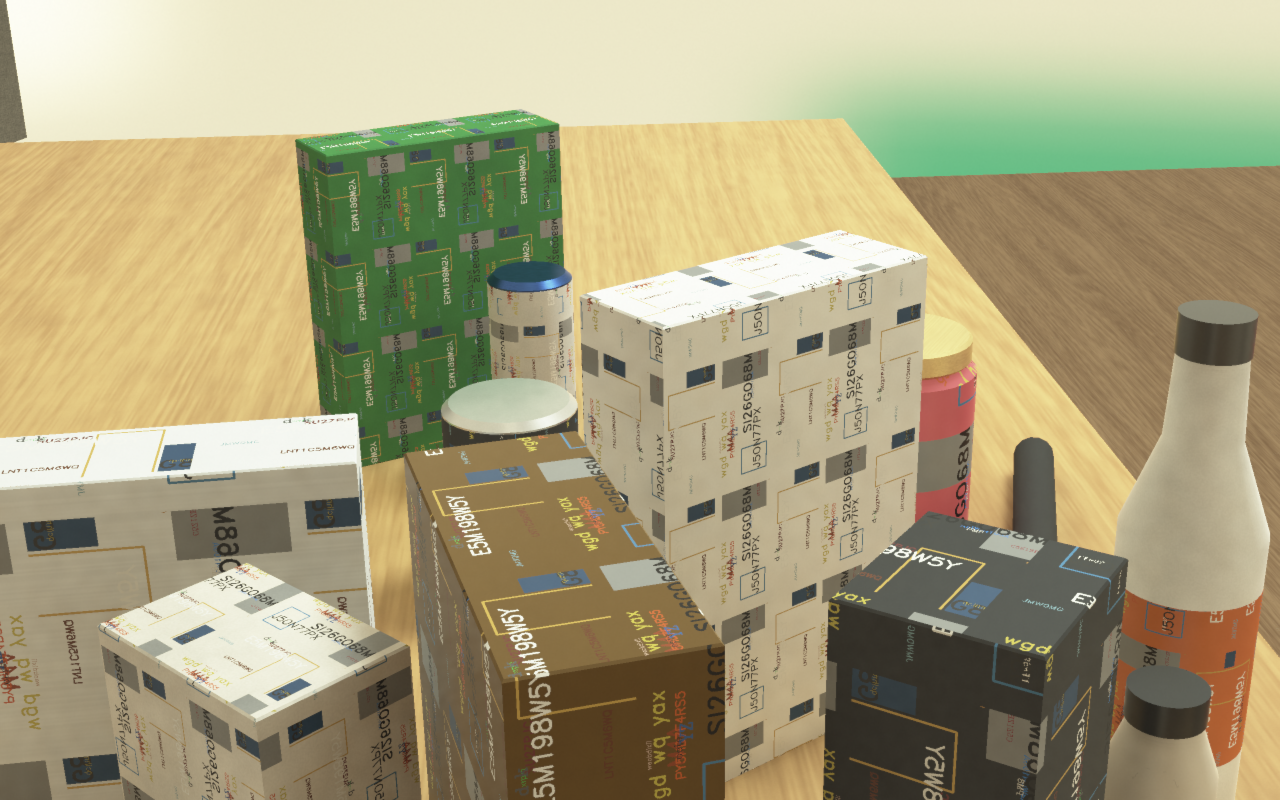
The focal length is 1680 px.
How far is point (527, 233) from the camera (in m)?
1.11
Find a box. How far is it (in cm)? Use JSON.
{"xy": [764, 448], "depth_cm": 71.8}
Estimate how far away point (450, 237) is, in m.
1.08
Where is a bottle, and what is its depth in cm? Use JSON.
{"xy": [1199, 531], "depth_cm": 66.4}
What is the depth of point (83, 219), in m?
1.69
